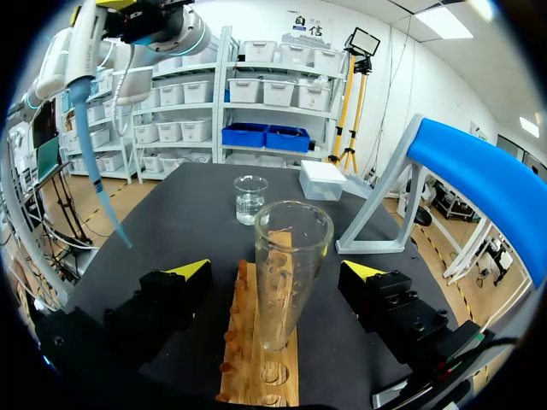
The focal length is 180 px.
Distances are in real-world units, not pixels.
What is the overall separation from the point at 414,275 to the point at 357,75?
2.323 m

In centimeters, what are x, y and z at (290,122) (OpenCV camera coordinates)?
(16.0, -95.5, 210.3)

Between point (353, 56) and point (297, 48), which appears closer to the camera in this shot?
point (353, 56)

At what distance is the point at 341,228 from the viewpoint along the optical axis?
0.375 metres

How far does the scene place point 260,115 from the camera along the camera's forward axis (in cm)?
205.9

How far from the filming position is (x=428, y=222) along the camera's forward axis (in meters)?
1.180

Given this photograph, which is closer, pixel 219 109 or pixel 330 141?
pixel 219 109

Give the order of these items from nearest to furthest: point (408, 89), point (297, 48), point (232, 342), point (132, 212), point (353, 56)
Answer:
point (232, 342) → point (132, 212) → point (353, 56) → point (297, 48) → point (408, 89)

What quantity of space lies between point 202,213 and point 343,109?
60.30 inches

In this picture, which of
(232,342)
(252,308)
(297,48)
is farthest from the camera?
(297,48)

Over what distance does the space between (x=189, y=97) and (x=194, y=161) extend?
2.382ft

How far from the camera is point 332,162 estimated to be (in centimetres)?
164.9

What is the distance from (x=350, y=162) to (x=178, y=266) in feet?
7.931

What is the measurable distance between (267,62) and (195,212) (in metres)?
1.580

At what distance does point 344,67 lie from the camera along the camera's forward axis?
1.289 meters

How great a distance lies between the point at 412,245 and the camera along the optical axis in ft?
1.084

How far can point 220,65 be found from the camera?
4.207 ft

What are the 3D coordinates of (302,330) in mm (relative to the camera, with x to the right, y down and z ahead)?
(33, 168, 184)

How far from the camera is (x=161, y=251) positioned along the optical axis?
0.868 ft

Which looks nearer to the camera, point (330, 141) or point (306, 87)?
point (306, 87)

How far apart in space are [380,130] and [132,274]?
104.36 inches

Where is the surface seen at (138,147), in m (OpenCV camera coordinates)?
(-1.712, -0.640, 1.663)

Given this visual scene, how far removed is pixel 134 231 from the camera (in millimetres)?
289
